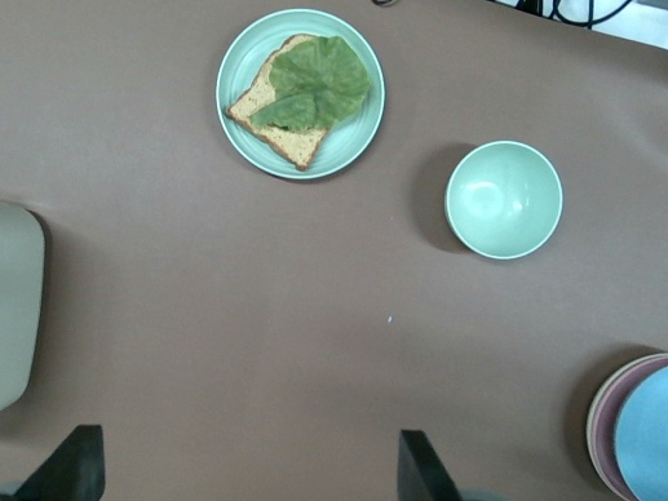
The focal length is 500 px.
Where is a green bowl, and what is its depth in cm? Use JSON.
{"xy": [504, 194], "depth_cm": 60.9}
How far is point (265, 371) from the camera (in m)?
0.63
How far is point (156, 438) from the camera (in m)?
0.63
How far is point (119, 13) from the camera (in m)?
0.61
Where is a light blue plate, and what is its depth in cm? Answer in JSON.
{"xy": [266, 35], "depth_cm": 60.2}
